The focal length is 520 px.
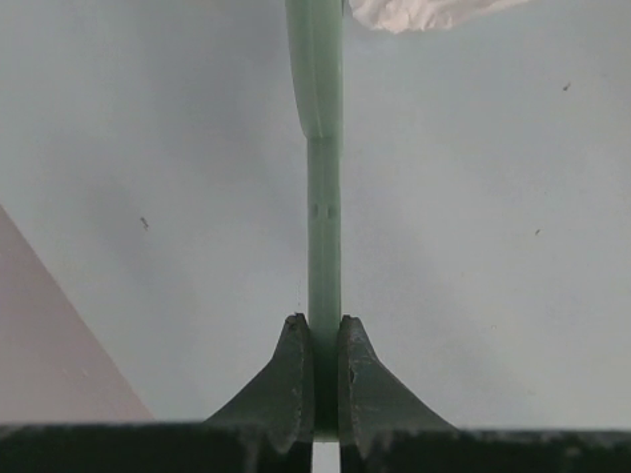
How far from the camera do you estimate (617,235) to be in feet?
0.817

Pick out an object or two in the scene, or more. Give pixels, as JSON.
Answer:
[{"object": "thin green strip", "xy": [322, 131]}]

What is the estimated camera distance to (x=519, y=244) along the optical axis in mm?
267

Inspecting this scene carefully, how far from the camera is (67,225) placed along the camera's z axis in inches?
14.45

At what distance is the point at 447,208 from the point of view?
0.273 metres

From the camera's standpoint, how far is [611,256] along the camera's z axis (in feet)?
0.831

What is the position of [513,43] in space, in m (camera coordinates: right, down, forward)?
(0.090, -0.088, 0.236)

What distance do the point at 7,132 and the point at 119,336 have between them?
6.26 inches

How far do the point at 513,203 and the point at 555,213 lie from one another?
0.84 inches

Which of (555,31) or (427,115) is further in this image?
(427,115)

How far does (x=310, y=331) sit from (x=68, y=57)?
0.899 feet

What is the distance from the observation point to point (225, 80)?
0.289 meters

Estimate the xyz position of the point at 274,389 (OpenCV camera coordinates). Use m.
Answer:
(-0.007, 0.027, 0.091)

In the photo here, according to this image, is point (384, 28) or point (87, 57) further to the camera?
point (87, 57)

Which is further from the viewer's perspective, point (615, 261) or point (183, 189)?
point (183, 189)

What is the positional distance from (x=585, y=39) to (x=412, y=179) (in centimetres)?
10.1

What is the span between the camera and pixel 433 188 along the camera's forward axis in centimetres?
27.2

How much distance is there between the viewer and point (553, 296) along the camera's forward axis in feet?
0.886
